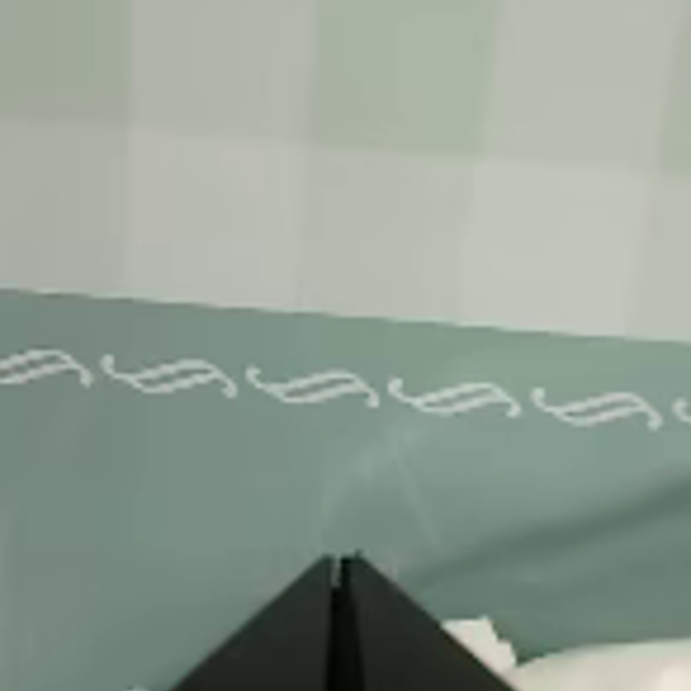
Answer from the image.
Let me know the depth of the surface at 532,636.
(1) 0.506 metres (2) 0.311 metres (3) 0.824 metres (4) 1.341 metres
(2) 0.311 metres

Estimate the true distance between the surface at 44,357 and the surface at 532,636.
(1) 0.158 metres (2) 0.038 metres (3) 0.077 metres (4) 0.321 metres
(1) 0.158 metres

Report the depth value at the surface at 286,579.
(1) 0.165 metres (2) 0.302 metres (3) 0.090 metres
(2) 0.302 metres

